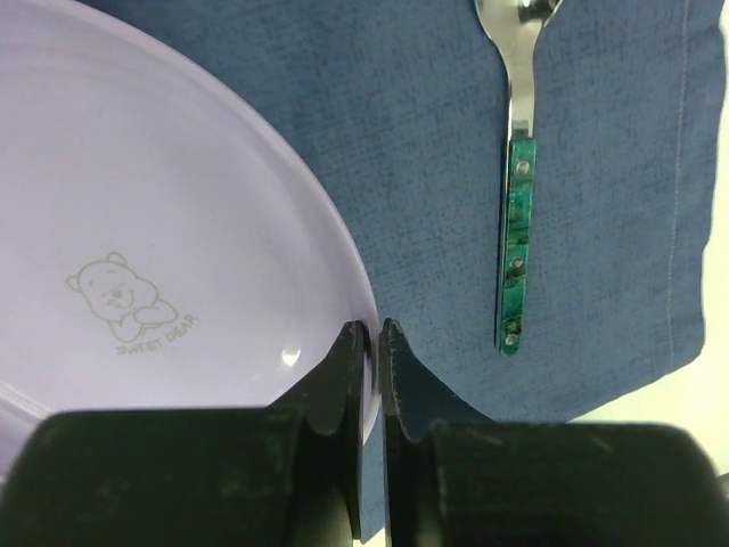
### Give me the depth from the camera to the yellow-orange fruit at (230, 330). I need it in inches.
Not found

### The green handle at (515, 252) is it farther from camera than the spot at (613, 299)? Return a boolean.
False

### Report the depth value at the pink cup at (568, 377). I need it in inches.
Not in the image

